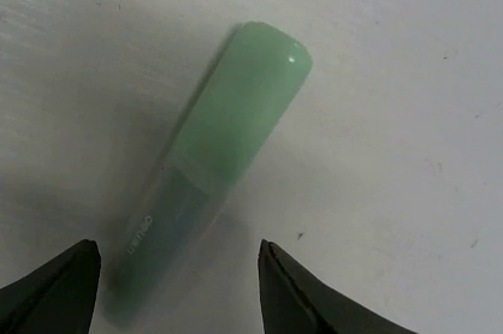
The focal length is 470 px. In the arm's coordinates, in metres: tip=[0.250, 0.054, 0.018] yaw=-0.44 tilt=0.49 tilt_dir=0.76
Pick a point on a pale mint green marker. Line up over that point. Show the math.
Pale mint green marker: pixel (216, 168)
Where the gripper would land: (174, 240)
Gap right in the image ≈ 0.014 m
Gap up in the image ≈ 0.024 m
Image right, in the arm's axes = (cos(yaw), sin(yaw)) = (cos(-0.44), sin(-0.44)) = (0.905, -0.426)
Image up, in the arm's axes = (-sin(yaw), cos(yaw)) = (0.426, 0.905)
Move = gap right × image right + gap up × image up = 0.014 × (0.905, -0.426) + 0.024 × (0.426, 0.905) = (0.023, 0.016) m
Goal = tip + move = (0.250, 0.054) + (0.023, 0.016) = (0.273, 0.070) m
Distance to move = √(0.023² + 0.016²) = 0.028 m
Lined up before the move (within 0.02 m)? 0.028 ≥ 0.02, so no
